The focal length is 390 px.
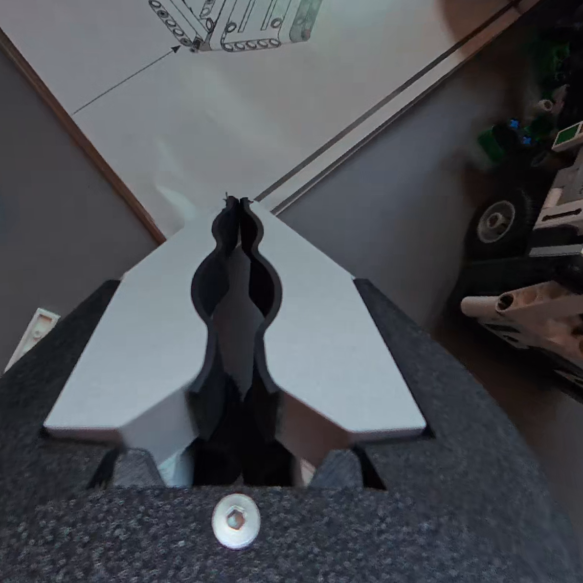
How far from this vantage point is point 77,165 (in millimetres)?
136

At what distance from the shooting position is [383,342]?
85 millimetres

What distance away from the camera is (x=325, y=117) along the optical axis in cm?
15.7

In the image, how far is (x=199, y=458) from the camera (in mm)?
147

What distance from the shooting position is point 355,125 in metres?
0.161

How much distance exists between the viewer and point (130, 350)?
76mm

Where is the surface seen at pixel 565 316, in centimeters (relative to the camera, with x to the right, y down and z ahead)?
(8.3, 0.6, 13.6)

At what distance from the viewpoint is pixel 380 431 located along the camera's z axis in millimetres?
69

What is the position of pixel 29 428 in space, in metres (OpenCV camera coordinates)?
(-0.043, 0.022, 0.062)

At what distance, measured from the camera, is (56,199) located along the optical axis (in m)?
0.134

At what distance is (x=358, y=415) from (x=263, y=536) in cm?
2.6

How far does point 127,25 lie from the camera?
5.41 inches

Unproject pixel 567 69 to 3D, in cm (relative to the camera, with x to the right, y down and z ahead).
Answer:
(11.0, -9.1, 16.6)
